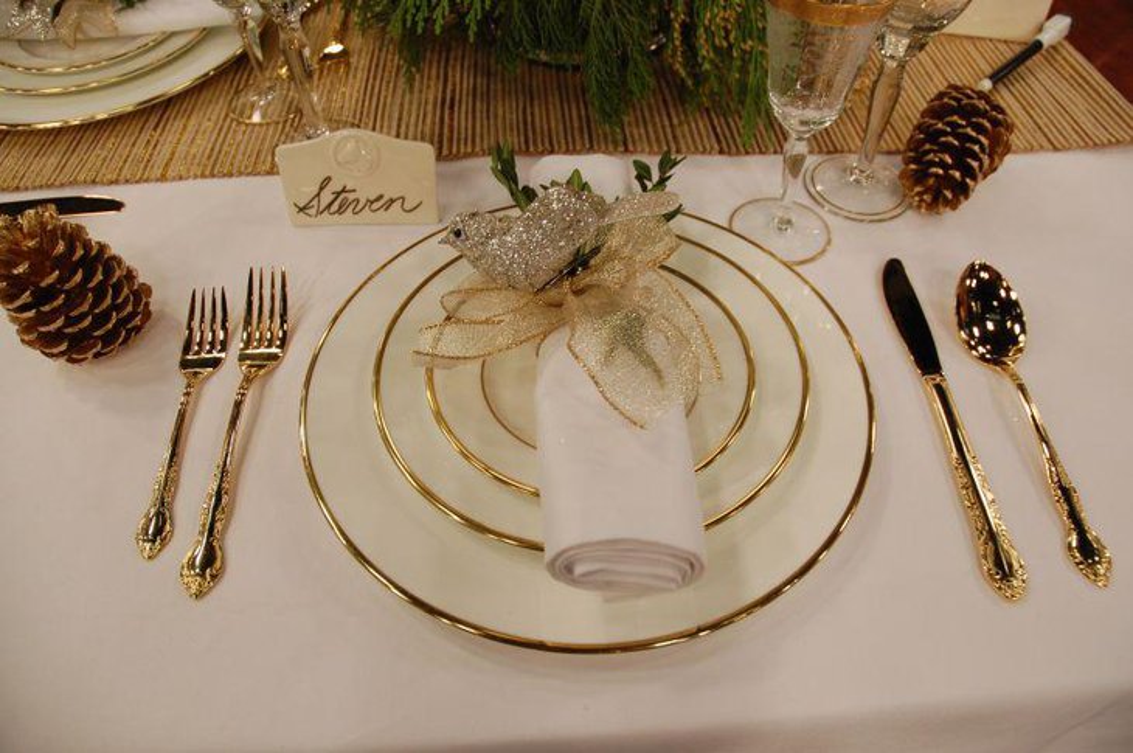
| more distant of the gold spoon located at (1000,351) / the gold glitter ribbon bow | gold spoon |
| farther of the gold rimmed dinner plate located at (519,575) and the gold knife located at (956,440) | gold knife |
| the gold rimmed dinner plate located at (519,575) width across (m) | 0.250 |
| the white folded napkin located at (609,461) len (m) | 0.184 |
